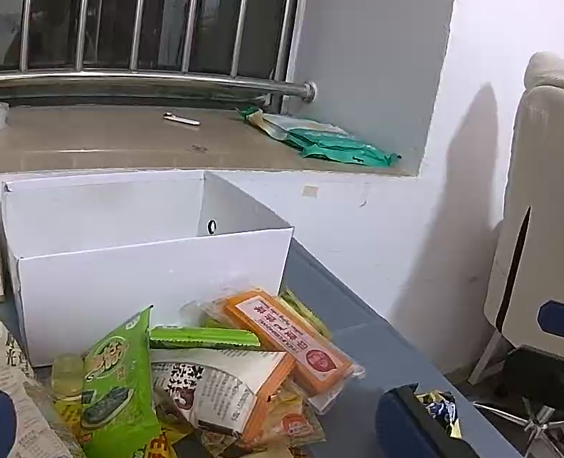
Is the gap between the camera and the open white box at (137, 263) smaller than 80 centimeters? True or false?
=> True.
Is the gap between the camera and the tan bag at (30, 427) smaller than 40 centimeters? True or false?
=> True.
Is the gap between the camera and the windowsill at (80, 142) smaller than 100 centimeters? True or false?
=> True.
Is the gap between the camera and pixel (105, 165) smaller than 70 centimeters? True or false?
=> True.
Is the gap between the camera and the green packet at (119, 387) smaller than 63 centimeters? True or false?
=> True.
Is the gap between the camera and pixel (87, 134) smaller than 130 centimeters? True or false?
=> True.
